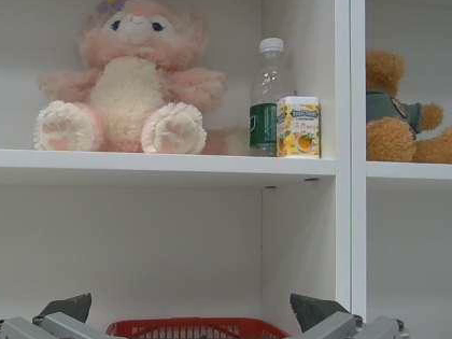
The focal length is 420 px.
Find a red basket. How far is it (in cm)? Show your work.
Location: (182, 328)
Opposite edges: (108, 328), (278, 328)
Size in the image = 278 − 108 = 170 px
Actual size ≈ 25.2 cm
Distance from the camera = focal length × actual size / size in the image = 420 × 25.2 / 170 = 62.3 cm
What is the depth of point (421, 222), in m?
0.74
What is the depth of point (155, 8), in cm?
58.7
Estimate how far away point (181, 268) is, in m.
0.68
